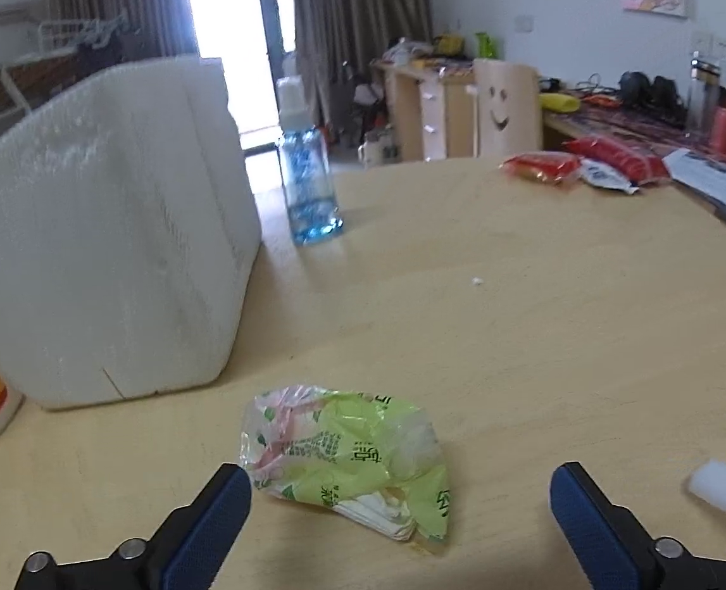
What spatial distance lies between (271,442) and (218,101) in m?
0.222

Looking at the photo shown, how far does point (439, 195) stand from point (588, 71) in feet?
4.592

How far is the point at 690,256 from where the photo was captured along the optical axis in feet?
0.809

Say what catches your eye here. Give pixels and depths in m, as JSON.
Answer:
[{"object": "white foam box", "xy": [93, 232], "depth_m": 0.135}, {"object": "blue spray bottle", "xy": [305, 175], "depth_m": 0.277}, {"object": "round wooden table", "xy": [587, 327], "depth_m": 0.195}]

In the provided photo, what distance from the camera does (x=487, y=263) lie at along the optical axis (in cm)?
25.5

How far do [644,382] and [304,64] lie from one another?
3.569m

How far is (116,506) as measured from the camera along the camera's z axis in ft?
0.465

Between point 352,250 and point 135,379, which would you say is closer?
point 135,379

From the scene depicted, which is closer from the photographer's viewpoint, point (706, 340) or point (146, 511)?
point (146, 511)

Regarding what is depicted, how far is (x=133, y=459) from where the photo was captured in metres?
0.163

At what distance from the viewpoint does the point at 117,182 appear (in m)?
0.126

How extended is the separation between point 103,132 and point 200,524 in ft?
0.443

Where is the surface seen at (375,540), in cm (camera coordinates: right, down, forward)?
(0.3, 8.9, 12.2)

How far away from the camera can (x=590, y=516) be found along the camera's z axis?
0.232ft

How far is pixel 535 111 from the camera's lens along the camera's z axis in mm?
686

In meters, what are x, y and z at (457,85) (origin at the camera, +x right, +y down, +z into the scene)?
(0.344, -0.839, 1.349)

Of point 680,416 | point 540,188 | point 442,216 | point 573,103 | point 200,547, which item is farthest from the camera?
point 573,103

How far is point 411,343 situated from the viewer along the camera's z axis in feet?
0.666
